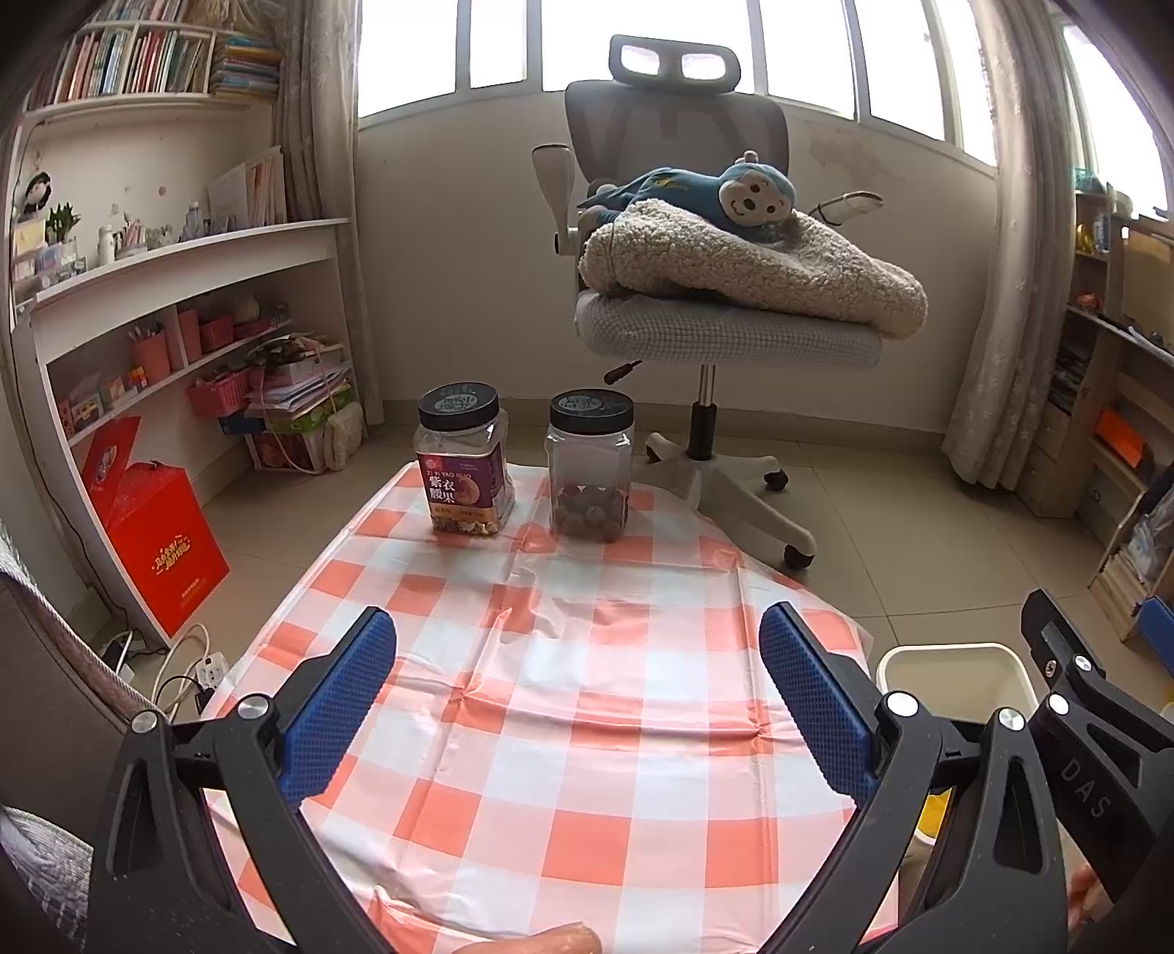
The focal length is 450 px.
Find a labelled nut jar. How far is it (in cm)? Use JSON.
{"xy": [463, 463], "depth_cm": 49.5}
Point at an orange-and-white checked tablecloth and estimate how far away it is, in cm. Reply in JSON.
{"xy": [558, 734], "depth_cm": 32.7}
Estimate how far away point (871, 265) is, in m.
0.508
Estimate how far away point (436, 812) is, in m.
0.261
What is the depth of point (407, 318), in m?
1.320
